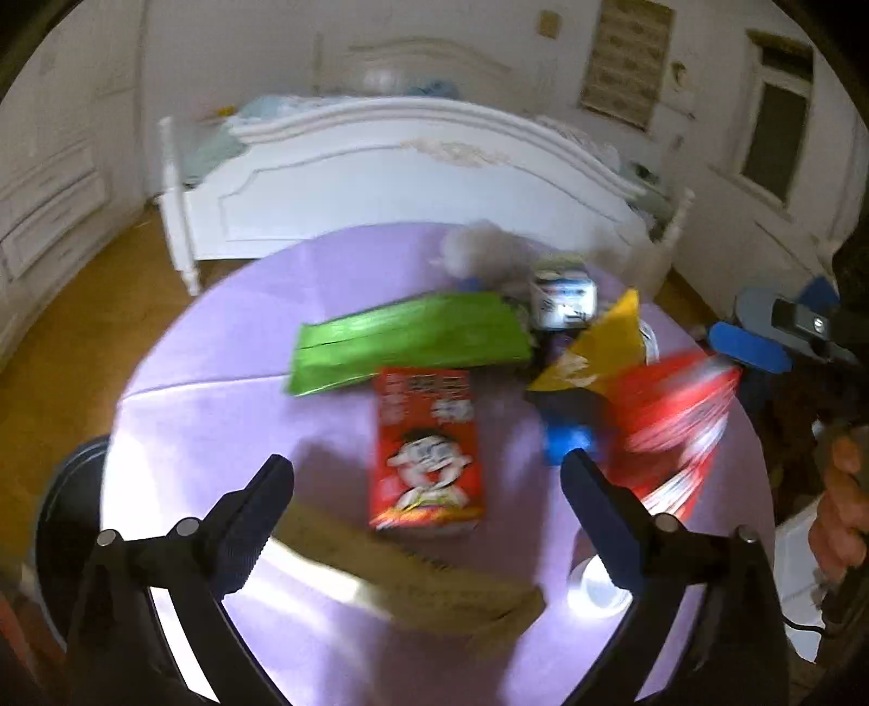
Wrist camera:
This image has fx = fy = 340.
Prompt: Judging by the image, how wide do you think the red carton @ [427, 479] is? (Unit: cm)
Response: 4.6

Prompt: How far is it from the red carton @ [427, 479] over to the green pouch @ [378, 329]? (Unit: cm)
Response: 9.4

